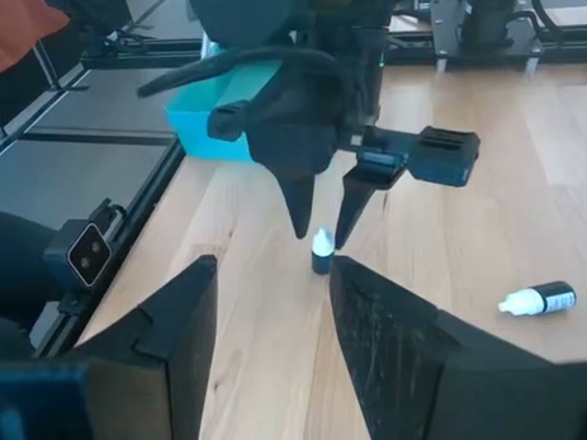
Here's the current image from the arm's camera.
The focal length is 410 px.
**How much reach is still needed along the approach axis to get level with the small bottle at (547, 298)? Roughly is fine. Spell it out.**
six inches

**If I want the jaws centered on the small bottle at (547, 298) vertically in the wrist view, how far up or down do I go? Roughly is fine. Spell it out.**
down four inches

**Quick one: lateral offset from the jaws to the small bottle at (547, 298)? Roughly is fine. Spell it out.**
right eight inches

